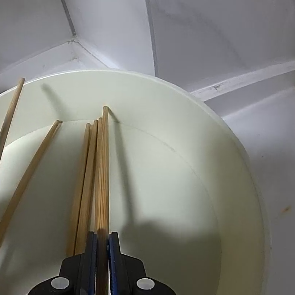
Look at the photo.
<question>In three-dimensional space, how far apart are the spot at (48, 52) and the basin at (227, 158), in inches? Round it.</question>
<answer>14 inches</answer>
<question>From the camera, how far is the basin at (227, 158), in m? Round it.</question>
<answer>0.14 meters</answer>
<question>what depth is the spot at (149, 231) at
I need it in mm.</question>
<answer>151 millimeters</answer>
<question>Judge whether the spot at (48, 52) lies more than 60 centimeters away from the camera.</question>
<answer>no</answer>
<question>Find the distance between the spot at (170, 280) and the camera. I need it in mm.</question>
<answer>128 millimeters</answer>
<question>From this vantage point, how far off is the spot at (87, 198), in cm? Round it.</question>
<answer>16 centimeters</answer>
